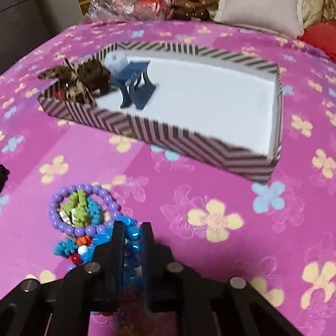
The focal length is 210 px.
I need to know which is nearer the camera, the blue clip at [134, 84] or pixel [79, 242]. pixel [79, 242]
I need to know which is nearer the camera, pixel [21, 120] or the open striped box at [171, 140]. open striped box at [171, 140]
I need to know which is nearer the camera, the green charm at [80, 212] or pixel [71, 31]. green charm at [80, 212]
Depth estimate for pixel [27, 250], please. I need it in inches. 5.8
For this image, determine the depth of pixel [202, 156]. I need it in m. 0.194
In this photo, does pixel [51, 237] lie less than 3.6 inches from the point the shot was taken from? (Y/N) N
